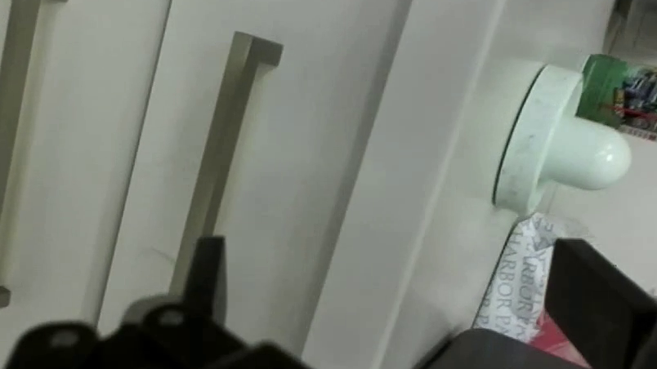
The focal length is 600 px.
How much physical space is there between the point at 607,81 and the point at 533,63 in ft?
0.85

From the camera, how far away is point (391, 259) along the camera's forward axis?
283 millimetres

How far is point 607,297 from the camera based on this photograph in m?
0.14

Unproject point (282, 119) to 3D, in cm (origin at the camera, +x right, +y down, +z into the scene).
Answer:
(-2.7, -3.8, 34.7)

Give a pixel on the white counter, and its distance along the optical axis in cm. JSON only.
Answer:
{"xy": [481, 134], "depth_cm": 31.4}

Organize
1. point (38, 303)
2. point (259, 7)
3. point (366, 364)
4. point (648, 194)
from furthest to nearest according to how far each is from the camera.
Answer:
point (648, 194) > point (38, 303) > point (259, 7) > point (366, 364)

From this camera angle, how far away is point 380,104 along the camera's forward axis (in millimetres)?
283

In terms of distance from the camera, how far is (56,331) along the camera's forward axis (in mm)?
102

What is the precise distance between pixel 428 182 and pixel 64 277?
0.956ft

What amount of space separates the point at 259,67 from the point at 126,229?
0.15 metres

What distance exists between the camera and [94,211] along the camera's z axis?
40.9 cm

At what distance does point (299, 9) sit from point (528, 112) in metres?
0.15

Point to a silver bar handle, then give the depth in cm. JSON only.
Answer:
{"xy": [222, 141], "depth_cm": 32.3}

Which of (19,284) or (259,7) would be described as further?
(19,284)

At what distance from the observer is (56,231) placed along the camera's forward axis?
1.395 ft

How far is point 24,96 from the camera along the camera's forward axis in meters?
0.43

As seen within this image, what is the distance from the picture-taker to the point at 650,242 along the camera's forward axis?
0.86 meters

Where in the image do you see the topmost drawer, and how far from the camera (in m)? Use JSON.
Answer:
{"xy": [309, 36], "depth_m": 0.337}

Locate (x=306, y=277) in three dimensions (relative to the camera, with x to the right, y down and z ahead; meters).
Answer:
(-0.013, 0.052, 0.337)

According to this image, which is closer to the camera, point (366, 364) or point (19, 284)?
point (366, 364)
